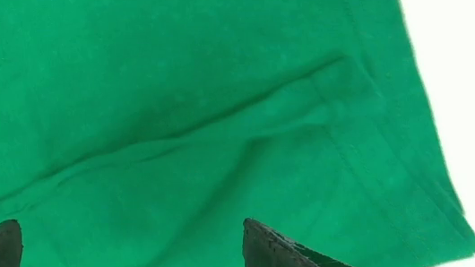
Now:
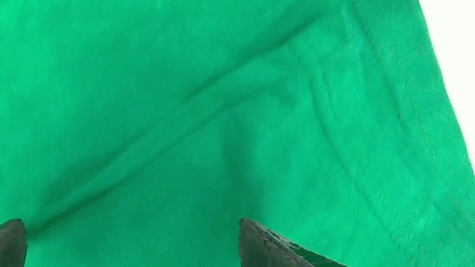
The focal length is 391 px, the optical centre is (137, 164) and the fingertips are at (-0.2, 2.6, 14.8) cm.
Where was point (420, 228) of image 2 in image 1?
[390, 185]
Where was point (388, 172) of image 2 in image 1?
[364, 135]
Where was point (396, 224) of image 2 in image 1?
[369, 181]
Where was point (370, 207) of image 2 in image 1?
[347, 165]
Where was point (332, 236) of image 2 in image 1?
[315, 189]
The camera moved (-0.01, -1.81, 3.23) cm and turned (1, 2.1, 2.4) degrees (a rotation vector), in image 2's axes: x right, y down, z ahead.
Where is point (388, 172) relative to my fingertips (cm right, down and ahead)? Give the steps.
Match in image 1: (364, 135)
Lens distortion: small
With the camera's turn undone = (364, 135) rotated by (-1, -2.1, -2.4) degrees = (344, 133)
Disparity in x = 344 − 388 = -44 px
Pixels from centre = 344 − 137 = 207 px
Depth = (focal length × move right − pixels from centre × move ahead) ÷ disparity = (391 × (-0.01) − 207 × 3.23) ÷ (-44) = (-3.91 − 668.61) ÷ (-44) = -672.52 ÷ (-44) = 15.3 cm
Right of the camera ≈ 10.0 cm
Down from the camera ≈ 0.3 cm
Offset = (right, down, depth) − fingertips = (10.0, 0.3, 15.3) − (-0.2, 2.6, 14.8) = (10.2, -2.3, 0.5) cm
Between the fingers? no
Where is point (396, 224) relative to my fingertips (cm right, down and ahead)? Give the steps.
Match in image 1: (369, 181)
Lens distortion: small
With the camera's turn undone = (369, 181) rotated by (-1, -2.1, -2.4) degrees = (351, 178)
Disparity in y = 178 − 224 = -46 px
Pixels from centre = 178 − 164 = 14 px
Depth = (focal length × move down − pixels from centre × move ahead) ÷ disparity = (391 × (-1.81) − 14 × 3.23) ÷ (-46) = (-707.71 − 45.22) ÷ (-46) = -752.93 ÷ (-46) = 16.4 cm
Right of the camera ≈ 11.0 cm
Down from the camera ≈ 2.6 cm
Offset = (right, down, depth) − fingertips = (11.0, 2.6, 16.4) − (-0.2, 2.6, 14.8) = (11.2, 0.0, 1.6) cm
Between the fingers? no
